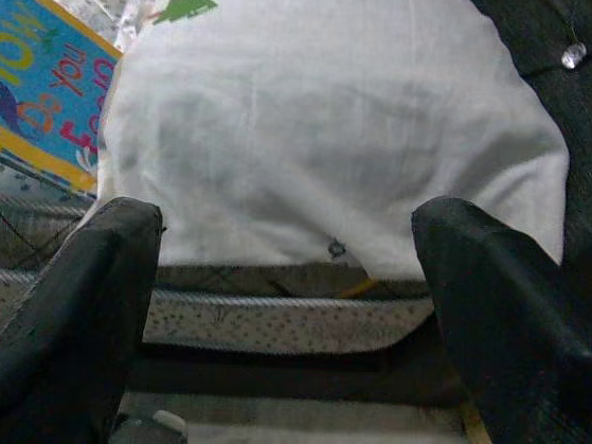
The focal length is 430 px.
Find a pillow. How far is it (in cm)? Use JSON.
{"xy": [309, 88], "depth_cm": 28.3}
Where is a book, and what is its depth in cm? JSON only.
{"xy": [15, 78], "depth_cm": 31.6}
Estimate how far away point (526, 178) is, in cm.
29.8
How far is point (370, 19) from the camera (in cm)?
30.0
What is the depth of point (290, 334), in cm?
44.1
